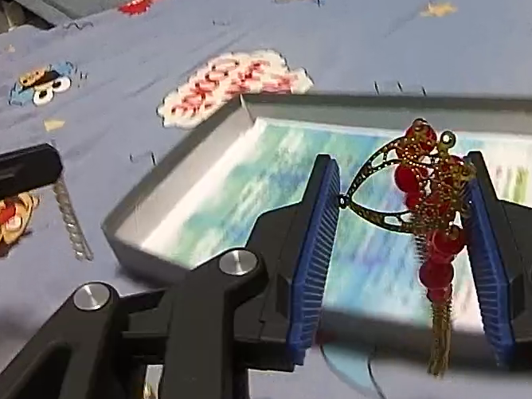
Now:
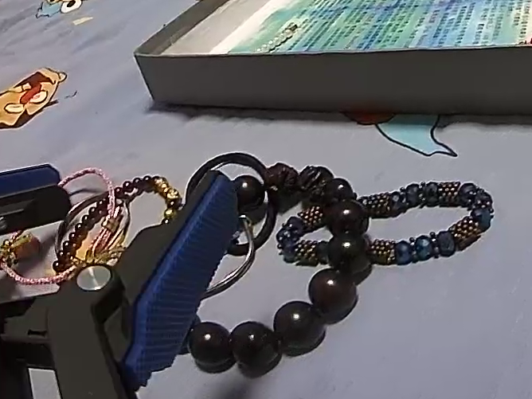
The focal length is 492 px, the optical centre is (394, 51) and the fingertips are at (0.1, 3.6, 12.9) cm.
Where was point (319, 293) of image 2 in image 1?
out of view
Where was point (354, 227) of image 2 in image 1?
out of view
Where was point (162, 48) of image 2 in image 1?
[125, 218]
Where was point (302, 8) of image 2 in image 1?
[262, 167]
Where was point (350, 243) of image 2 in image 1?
out of view
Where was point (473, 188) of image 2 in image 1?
out of view
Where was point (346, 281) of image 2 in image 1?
out of view
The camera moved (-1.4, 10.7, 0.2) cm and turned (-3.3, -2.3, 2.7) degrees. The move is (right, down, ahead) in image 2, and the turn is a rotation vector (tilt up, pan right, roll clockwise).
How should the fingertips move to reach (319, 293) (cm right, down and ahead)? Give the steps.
Match in image 1: out of view, so can't triangulate
Estimated depth ≈ 13.1 cm
Right of the camera ≈ -2.2 cm
Down from the camera ≈ 7.1 cm
Offset = (right, down, depth) - fingertips = (-2.2, 7.1, 13.1) - (0.1, 3.6, 12.9) = (-2.3, 3.5, 0.2) cm
Between the fingers? no
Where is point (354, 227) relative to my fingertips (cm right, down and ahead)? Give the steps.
Match in image 1: out of view, so can't triangulate
Estimated depth ≈ 15.5 cm
Right of the camera ≈ -1.3 cm
Down from the camera ≈ 5.8 cm
Offset = (right, down, depth) - fingertips = (-1.3, 5.8, 15.5) - (0.1, 3.6, 12.9) = (-1.4, 2.2, 2.6) cm
Between the fingers? no
